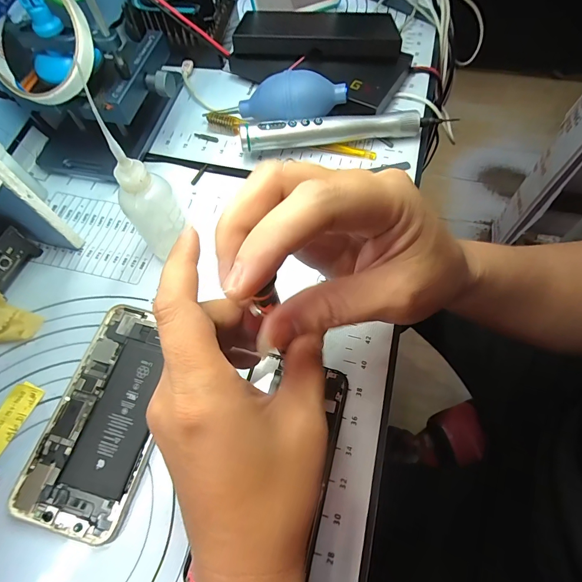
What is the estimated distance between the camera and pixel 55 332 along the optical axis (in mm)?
272

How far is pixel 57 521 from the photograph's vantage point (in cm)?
21.1

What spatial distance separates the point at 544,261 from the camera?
0.24m

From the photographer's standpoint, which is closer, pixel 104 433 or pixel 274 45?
pixel 104 433

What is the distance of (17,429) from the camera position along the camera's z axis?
0.24 meters

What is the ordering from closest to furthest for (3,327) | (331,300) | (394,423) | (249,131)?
1. (331,300)
2. (3,327)
3. (249,131)
4. (394,423)

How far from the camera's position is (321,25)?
0.43 metres

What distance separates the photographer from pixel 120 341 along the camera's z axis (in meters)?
0.26

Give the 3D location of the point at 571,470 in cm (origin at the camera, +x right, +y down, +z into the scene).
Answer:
(25.5, 16.4, 30.5)

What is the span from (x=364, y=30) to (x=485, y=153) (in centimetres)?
110.7

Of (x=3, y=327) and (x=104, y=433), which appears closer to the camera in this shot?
(x=104, y=433)

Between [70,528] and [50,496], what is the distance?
0.080 feet

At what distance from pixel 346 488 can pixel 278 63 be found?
0.40 metres

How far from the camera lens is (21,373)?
25.8 cm

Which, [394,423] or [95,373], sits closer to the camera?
[95,373]

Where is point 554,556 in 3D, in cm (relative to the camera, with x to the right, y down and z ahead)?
(22.2, 22.5, 28.2)

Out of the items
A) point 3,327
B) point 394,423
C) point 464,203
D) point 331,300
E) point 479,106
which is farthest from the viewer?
point 479,106

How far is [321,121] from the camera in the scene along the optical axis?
31.8cm

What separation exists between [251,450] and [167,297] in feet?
0.23

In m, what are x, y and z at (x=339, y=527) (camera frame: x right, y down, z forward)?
(0.030, 0.146, 0.208)

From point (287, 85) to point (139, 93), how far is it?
0.437 ft

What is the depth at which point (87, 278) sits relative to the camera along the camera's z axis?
290 millimetres

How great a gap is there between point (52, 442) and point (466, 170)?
4.704 feet
